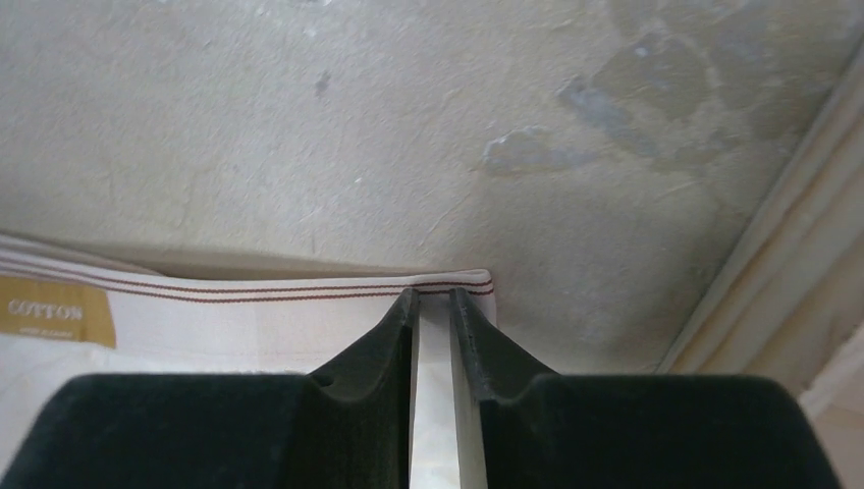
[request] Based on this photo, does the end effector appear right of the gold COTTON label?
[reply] yes
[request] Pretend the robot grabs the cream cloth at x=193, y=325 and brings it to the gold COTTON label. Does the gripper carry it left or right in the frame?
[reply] left
